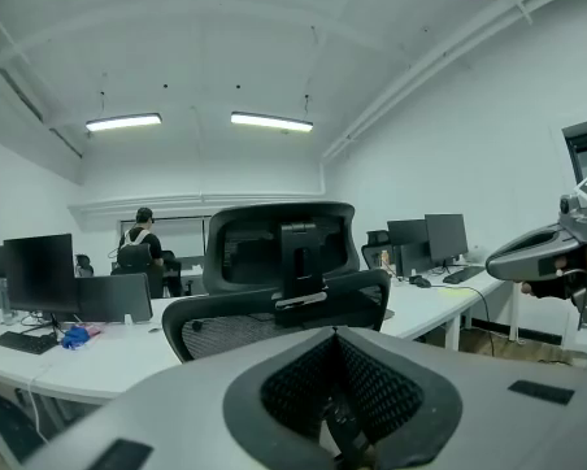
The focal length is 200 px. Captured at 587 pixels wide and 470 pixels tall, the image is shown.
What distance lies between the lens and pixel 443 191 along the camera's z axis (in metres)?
1.780

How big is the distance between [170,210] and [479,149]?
4.659 meters

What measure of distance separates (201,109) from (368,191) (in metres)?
3.137

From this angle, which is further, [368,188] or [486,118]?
[368,188]

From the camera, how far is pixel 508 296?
109.7cm

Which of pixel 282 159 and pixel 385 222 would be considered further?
pixel 282 159

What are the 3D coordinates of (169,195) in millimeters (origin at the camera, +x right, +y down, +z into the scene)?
(-2289, -704, 3393)

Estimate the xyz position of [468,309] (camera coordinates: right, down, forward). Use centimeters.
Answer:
(176.7, 80.7, 146.6)

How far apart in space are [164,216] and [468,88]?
4.943 metres

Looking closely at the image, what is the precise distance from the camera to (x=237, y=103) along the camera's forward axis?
2.936 metres

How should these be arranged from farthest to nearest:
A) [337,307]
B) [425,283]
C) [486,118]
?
[486,118], [425,283], [337,307]

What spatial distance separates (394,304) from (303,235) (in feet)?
2.532

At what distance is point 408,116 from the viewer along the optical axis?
2.137m

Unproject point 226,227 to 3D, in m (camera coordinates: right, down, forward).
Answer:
(-0.123, -0.013, 0.362)

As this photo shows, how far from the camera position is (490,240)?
129.1 centimetres

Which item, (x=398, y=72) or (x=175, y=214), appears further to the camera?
(x=175, y=214)

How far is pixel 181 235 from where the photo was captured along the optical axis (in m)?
3.865

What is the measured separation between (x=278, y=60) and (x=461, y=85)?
7.552 feet

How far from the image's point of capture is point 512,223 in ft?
3.541

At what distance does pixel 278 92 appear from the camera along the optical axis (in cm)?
275.7

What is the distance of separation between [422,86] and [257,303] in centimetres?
307.4

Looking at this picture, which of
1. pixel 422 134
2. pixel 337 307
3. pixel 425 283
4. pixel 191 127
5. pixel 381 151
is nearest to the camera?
pixel 337 307

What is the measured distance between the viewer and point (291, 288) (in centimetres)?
31.2
